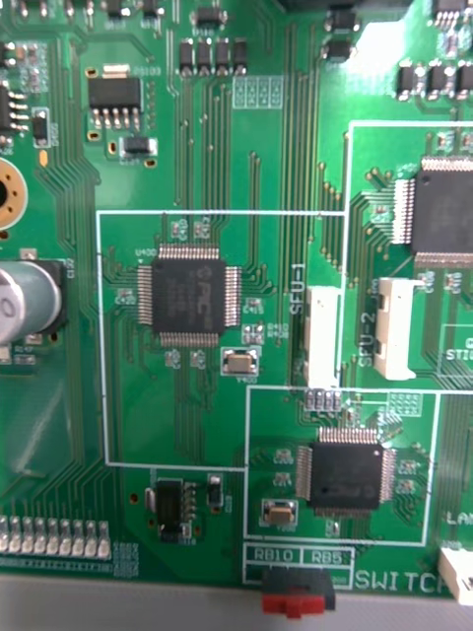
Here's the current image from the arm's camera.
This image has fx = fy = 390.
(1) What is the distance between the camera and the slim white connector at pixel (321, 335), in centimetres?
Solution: Relative to the camera, the slim white connector at pixel (321, 335) sits at a depth of 5.1 cm.
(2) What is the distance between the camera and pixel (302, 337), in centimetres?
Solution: Relative to the camera, pixel (302, 337) sits at a depth of 5.3 cm.
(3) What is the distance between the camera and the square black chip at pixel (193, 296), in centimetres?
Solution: Relative to the camera, the square black chip at pixel (193, 296) sits at a depth of 5.2 cm.
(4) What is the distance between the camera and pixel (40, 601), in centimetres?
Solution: Relative to the camera, pixel (40, 601) sits at a depth of 6.1 cm.
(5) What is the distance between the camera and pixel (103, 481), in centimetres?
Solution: Relative to the camera, pixel (103, 481) sits at a depth of 5.7 cm.
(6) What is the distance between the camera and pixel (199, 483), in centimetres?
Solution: Relative to the camera, pixel (199, 483) sits at a depth of 5.7 cm.
